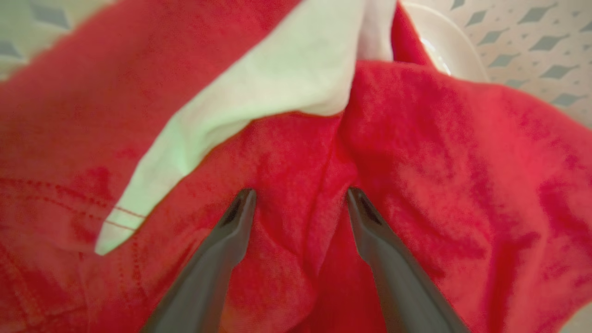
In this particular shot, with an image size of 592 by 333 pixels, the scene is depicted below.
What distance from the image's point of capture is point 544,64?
0.408ft
